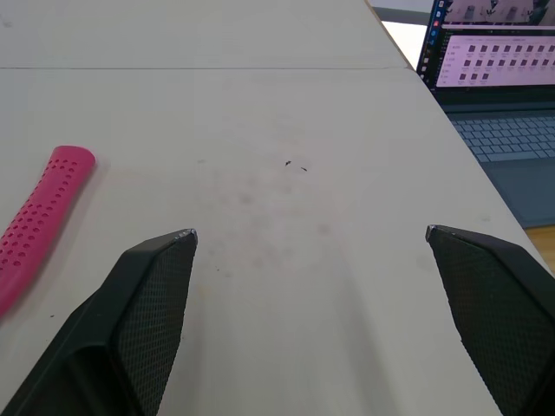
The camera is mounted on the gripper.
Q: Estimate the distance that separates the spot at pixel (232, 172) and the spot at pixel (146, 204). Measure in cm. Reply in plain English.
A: The distance of the spot at pixel (232, 172) from the spot at pixel (146, 204) is about 5 cm.
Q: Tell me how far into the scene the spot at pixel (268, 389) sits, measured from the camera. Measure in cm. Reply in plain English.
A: Looking through the camera, the spot at pixel (268, 389) is about 13 cm away.
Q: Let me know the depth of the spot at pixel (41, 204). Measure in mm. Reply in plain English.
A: Along the camera's viewing axis, the spot at pixel (41, 204) is 172 mm out.
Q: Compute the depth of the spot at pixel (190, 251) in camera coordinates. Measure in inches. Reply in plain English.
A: Looking through the camera, the spot at pixel (190, 251) is about 4 in away.
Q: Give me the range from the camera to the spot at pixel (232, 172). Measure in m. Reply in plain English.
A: The spot at pixel (232, 172) lies at roughly 0.21 m from the camera.
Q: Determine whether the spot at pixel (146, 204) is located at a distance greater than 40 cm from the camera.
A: No.
